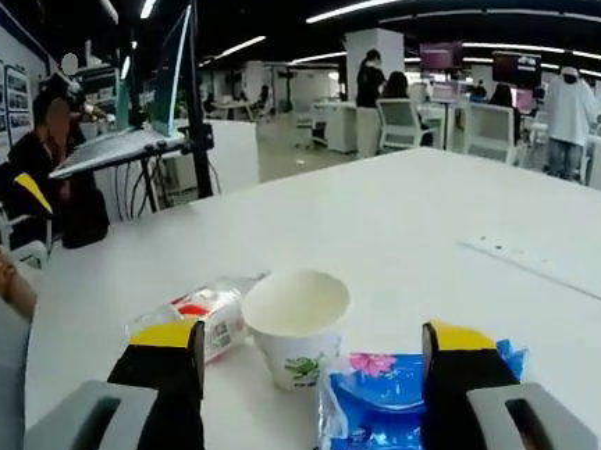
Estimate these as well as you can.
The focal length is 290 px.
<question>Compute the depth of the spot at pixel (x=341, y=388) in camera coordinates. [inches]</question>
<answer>6.5 inches.</answer>
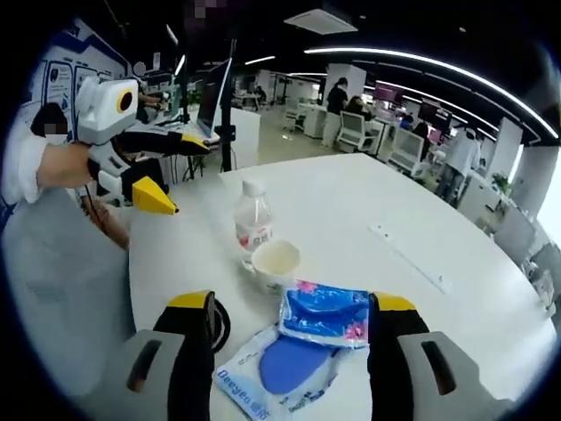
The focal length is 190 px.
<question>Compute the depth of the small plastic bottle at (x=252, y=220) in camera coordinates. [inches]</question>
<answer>10.7 inches.</answer>
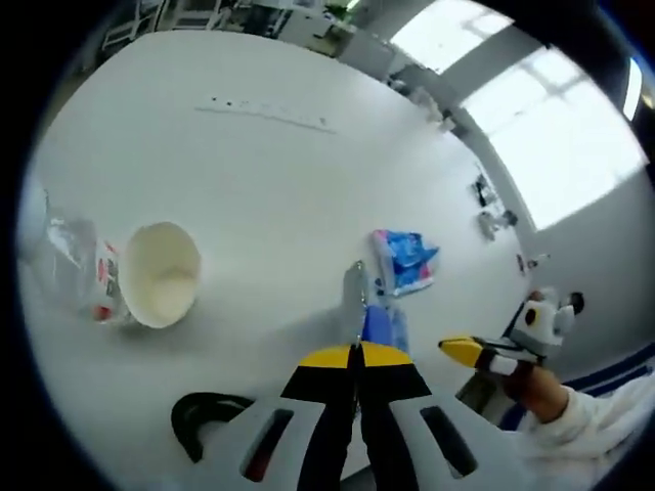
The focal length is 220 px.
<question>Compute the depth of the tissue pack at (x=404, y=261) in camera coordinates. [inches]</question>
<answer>13.0 inches.</answer>
